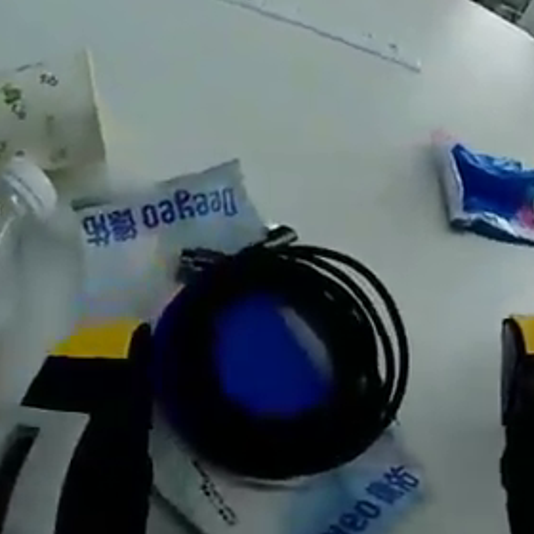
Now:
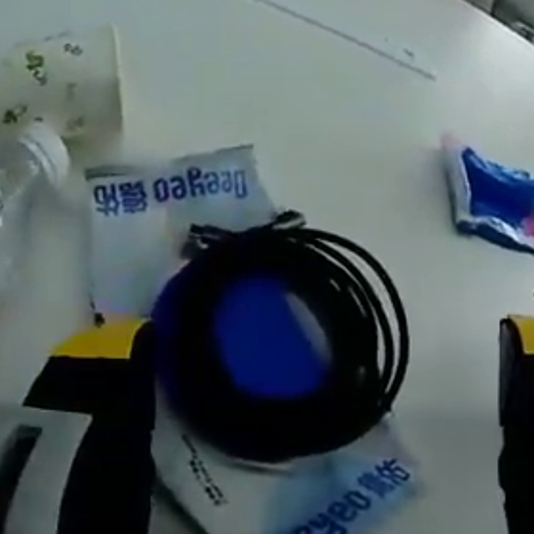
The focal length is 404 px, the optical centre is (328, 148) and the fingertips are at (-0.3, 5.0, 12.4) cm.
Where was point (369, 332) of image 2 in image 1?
[368, 342]
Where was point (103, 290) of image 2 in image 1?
[100, 320]
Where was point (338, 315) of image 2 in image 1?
[336, 327]
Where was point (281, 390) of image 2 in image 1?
[284, 407]
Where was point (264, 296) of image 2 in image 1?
[260, 314]
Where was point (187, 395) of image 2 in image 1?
[191, 419]
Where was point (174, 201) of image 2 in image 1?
[164, 225]
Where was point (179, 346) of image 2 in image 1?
[179, 371]
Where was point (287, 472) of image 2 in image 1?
[297, 487]
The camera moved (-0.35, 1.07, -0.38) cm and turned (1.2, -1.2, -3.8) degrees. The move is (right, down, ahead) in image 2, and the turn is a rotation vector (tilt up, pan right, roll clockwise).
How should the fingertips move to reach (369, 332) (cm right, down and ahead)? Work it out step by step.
In image 1: (368, 342)
Lens distortion: too large to triangulate
Estimated depth ≈ 18.8 cm
Right of the camera ≈ 2.1 cm
Down from the camera ≈ 9.3 cm
From the fingertips = (right, down, depth) - fingertips = (2.1, 9.3, 18.8) - (-0.3, 5.0, 12.4) = (2.4, 4.3, 6.4) cm
Would the fingertips close on that exact spot? no
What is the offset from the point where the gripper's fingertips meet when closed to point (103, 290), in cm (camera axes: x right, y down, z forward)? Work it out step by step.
In image 1: (100, 320)
Lens distortion: too large to triangulate
Estimated depth ≈ 15.7 cm
Right of the camera ≈ -10.4 cm
Down from the camera ≈ 6.6 cm
From the fingertips = (right, down, depth) - fingertips = (-10.4, 6.6, 15.7) - (-0.3, 5.0, 12.4) = (-10.1, 1.6, 3.3) cm
Would the fingertips close on that exact spot? no
